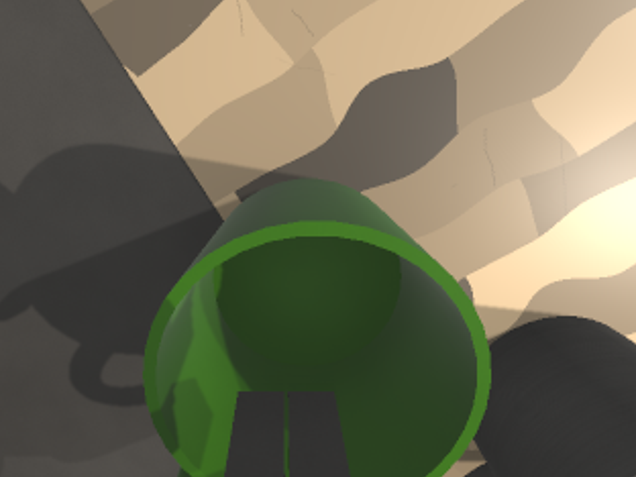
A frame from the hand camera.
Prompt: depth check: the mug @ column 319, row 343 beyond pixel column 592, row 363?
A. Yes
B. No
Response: A. Yes

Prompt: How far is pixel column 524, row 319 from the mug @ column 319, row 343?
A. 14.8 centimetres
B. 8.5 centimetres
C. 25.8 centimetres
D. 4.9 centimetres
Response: B. 8.5 centimetres

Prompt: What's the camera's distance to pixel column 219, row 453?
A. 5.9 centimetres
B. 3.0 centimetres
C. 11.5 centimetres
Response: C. 11.5 centimetres

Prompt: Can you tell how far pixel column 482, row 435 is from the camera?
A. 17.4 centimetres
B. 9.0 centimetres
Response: A. 17.4 centimetres

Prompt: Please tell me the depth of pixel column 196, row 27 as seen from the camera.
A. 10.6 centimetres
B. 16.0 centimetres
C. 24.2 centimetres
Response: B. 16.0 centimetres

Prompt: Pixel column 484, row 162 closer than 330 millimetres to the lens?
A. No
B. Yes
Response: B. Yes

